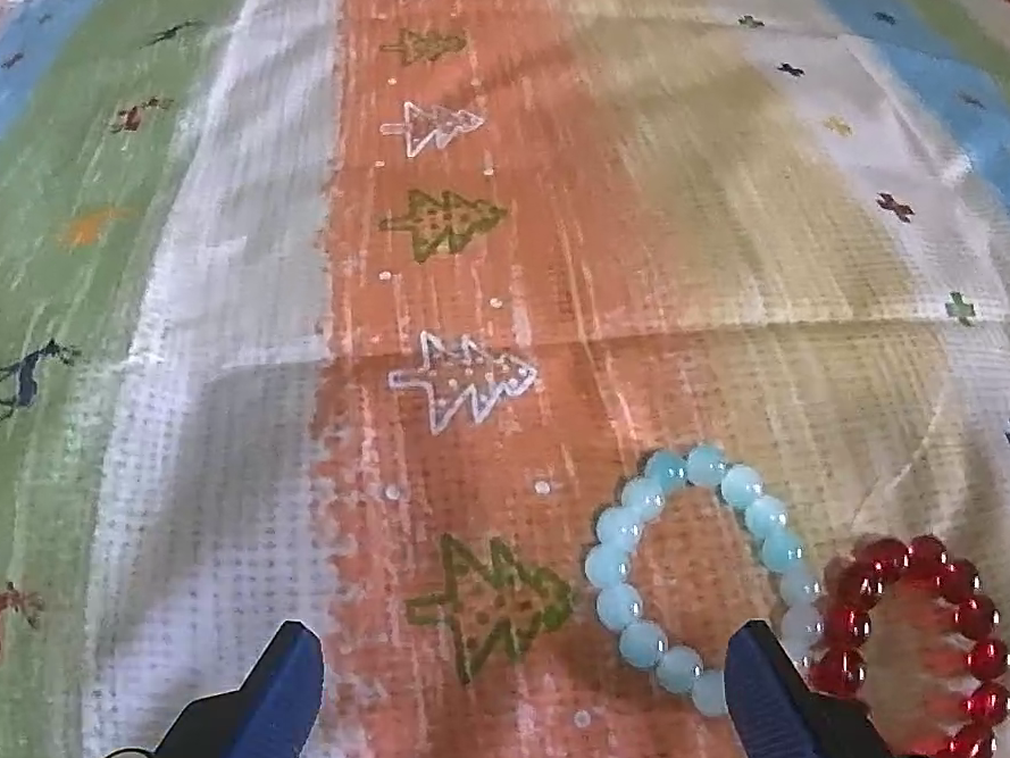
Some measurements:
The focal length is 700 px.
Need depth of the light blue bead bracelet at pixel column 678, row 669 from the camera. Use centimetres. 16.2
